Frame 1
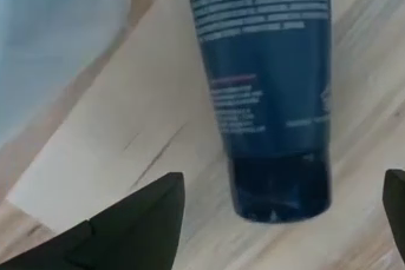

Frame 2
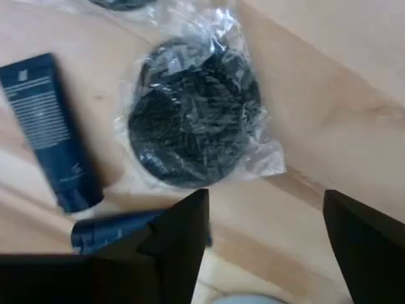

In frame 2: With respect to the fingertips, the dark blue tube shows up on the left side of the frame.
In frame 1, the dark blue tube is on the right.
